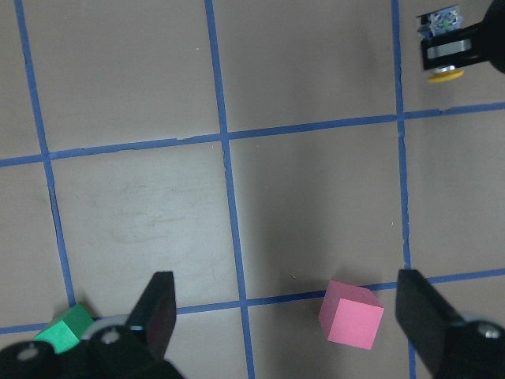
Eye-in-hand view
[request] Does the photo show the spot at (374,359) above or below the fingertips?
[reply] Below.
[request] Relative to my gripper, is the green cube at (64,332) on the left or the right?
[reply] Left.
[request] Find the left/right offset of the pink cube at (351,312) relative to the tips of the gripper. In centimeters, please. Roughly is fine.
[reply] 10 cm right.
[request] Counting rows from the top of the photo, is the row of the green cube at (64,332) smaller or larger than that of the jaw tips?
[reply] Larger.
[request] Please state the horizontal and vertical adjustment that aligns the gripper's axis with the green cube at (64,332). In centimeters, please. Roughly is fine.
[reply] 27 cm left and 21 cm down.
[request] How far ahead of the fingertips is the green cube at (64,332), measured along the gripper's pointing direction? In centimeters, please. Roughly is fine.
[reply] About 27 cm.
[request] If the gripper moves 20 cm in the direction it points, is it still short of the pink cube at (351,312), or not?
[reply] Yes.
